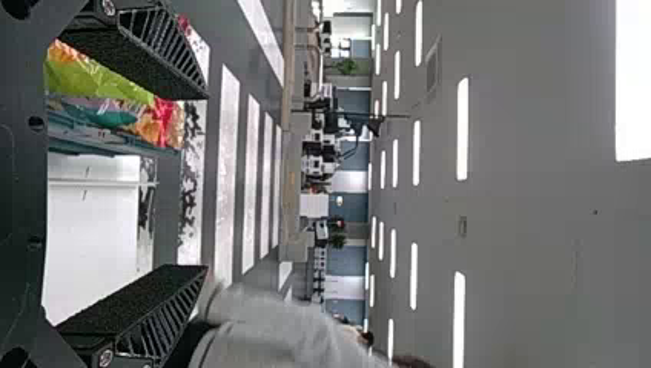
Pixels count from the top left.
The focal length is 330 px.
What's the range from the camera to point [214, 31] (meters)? I'd say 2.945 meters.
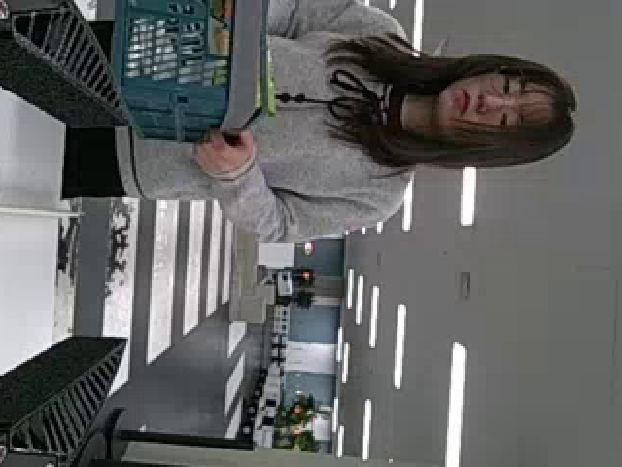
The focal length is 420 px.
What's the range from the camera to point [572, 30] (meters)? I'd say 2.781 meters.
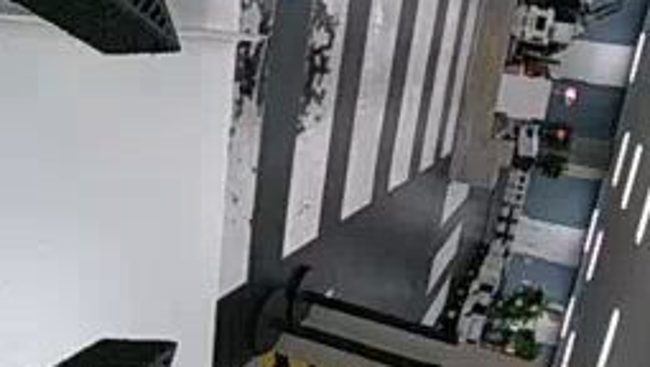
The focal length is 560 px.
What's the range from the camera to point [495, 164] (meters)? I'd say 6.749 meters.
